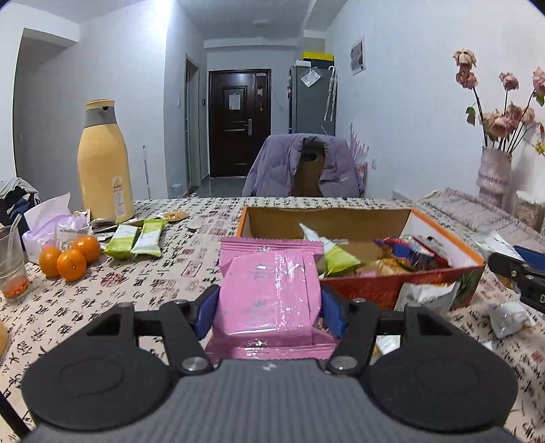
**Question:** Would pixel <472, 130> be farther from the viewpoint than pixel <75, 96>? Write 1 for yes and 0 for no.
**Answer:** 0

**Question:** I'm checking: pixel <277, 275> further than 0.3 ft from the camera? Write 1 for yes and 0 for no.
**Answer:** 1

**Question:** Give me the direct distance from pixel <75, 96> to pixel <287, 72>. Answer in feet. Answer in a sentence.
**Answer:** distance from pixel <75, 96> to pixel <287, 72> is roughly 11.7 ft

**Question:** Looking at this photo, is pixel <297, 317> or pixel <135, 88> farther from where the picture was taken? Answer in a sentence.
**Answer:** Seen from the camera, of pixel <297, 317> and pixel <135, 88> the further one is pixel <135, 88>.

